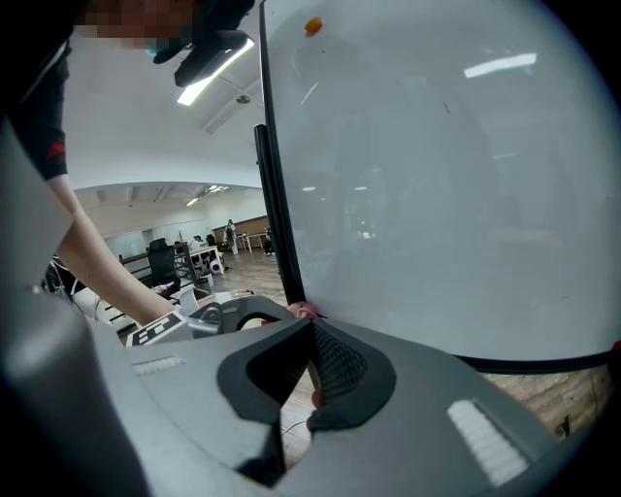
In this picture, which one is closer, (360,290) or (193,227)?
(360,290)

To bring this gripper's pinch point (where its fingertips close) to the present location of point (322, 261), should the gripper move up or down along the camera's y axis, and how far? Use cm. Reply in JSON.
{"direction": "up", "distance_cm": 3.5}

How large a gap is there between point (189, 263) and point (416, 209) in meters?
3.37

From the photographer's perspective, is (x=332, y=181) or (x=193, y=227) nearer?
(x=332, y=181)

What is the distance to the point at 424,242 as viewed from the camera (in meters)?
0.11

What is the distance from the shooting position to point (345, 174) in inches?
5.45

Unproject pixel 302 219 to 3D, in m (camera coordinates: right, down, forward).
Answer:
(-0.017, -0.039, 0.197)

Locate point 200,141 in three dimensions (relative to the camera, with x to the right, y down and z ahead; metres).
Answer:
(-2.266, -2.124, 2.073)

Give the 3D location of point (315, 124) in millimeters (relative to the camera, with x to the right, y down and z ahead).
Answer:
(2, -145, 142)

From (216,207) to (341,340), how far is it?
18.962 ft

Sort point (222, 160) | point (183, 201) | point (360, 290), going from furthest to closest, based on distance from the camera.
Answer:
1. point (183, 201)
2. point (222, 160)
3. point (360, 290)

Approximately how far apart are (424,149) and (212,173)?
3.59 metres

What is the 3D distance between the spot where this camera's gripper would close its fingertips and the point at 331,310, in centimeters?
10.6

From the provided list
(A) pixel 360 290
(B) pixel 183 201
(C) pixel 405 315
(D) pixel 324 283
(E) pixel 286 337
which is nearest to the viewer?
(E) pixel 286 337

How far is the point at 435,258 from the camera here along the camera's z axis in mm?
102

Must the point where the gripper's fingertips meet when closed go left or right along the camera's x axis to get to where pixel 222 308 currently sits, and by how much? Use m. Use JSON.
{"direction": "left", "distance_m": 0.089}

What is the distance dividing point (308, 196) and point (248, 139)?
392.2 centimetres

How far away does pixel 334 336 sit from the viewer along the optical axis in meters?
0.08

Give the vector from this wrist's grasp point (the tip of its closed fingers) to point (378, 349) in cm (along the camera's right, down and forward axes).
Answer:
(4.0, -0.1, -4.5)

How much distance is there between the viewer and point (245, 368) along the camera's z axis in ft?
0.15

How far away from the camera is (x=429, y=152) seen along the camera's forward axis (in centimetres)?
8.4

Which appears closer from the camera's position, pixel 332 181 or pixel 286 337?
pixel 286 337

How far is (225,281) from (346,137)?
330.3 cm

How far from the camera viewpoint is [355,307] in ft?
0.56

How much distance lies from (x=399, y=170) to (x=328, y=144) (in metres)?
0.08

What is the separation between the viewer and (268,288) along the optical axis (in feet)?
7.15

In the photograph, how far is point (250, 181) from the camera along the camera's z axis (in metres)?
3.37
